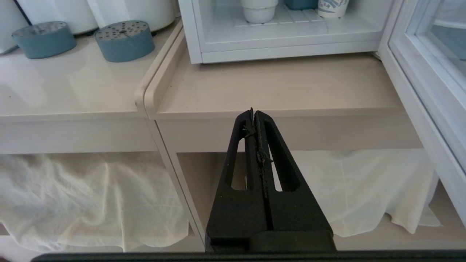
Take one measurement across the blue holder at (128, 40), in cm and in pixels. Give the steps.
Physical size ≈ 11.0 cm
Opposite edges: (100, 48), (150, 34)
Size in the image = sqrt((150 - 100)^2 + (48 - 34)^2) = 52 px
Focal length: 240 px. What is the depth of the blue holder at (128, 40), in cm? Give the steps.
Depth = focal length * physical size / size in the image = 240 * 11.0 / 52 = 50.8 cm
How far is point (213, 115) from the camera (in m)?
0.370
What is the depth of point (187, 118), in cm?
37.8
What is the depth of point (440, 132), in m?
0.230
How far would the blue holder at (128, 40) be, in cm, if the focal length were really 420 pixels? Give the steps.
Depth = focal length * physical size / size in the image = 420 * 11.0 / 52 = 88.8 cm
